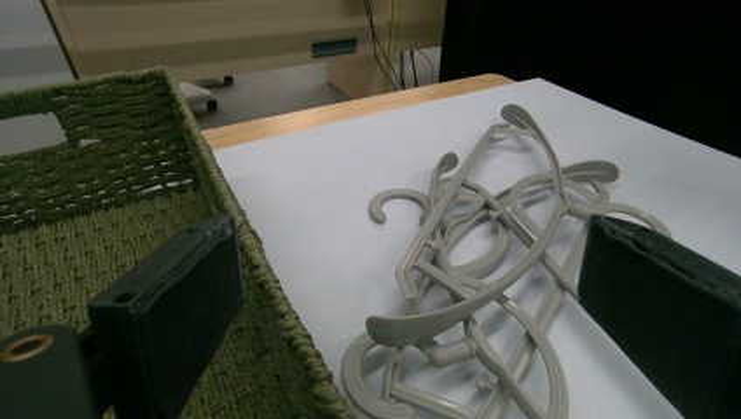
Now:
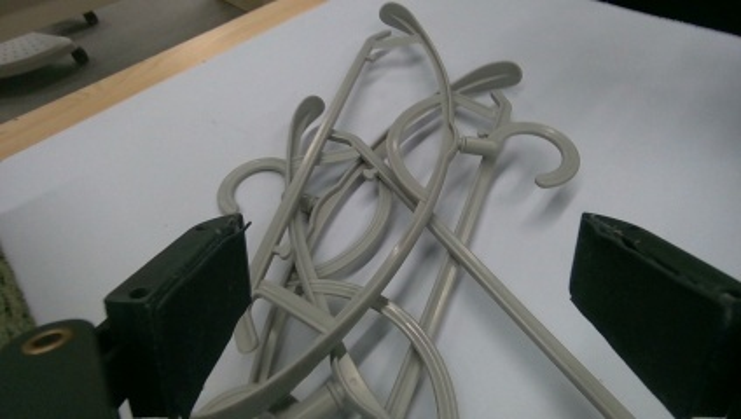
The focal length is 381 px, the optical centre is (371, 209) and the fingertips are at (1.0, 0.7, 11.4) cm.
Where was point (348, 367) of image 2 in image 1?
[480, 333]
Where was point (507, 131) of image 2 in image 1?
[607, 208]
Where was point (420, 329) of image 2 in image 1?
[534, 323]
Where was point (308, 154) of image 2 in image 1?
[448, 191]
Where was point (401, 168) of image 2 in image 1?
[521, 214]
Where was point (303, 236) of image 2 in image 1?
[442, 242]
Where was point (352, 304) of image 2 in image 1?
[482, 291]
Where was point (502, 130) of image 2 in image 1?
[603, 206]
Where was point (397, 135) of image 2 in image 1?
[518, 192]
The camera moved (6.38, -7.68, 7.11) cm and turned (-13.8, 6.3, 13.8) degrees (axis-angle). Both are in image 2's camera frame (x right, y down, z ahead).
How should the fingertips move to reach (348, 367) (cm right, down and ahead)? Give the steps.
Match in image 1: (480, 333)
Lens distortion: small
Without the rotation = (480, 333) rotated by (13.8, -6.3, -13.8) degrees = (447, 214)
Disparity in y = 214 − 367 = -153 px
Pixels from centre = 214 − 209 = 5 px
Depth = (focal length × move down − pixels from centre × move ahead) ÷ disparity = (381 × (-7.68) − 5 × 7.11) ÷ (-153) = (-2926.08 − 35.55) ÷ (-153) = -2961.63 ÷ (-153) = 19.4 cm
Right of the camera = (x − centre x) × depth ÷ focal length = (348 − 371) × 19.4 ÷ 381 = -1.2 cm
Down from the camera = (y − centre y) × depth ÷ focal length = (367 − 209) × 19.4 ÷ 381 = 8.0 cm
From the fingertips = (right, down, depth) − fingertips = (-1.2, 8.0, 19.4) − (1.0, 0.7, 11.4) = (-2.2, 7.3, 8.0) cm
Between the fingers? no
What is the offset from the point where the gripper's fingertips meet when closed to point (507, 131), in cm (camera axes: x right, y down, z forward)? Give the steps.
Match in image 1: (607, 208)
Lens distortion: small
Without the rotation = (607, 208) rotated by (13.8, -6.3, -13.8) degrees = (544, 66)
Disparity in y = 66 − 131 = -65 px
Pixels from centre = 66 − 209 = -143 px
Depth = (focal length × move down − pixels from centre × move ahead) ÷ disparity = (381 × (-7.68) − (-143) × 7.11) ÷ (-65) = (-2926.08 − (-1016.73)) ÷ (-65) = -1909.35 ÷ (-65) = 29.4 cm
Right of the camera = (x − centre x) × depth ÷ focal length = (507 − 371) × 29.4 ÷ 381 = 10.5 cm
Down from the camera = (y − centre y) × depth ÷ focal length = (131 − 209) × 29.4 ÷ 381 = -6.0 cm
From the fingertips = (right, down, depth) − fingertips = (10.5, -6.0, 29.4) − (1.0, 0.7, 11.4) = (9.5, -6.7, 18.0) cm
Between the fingers? no
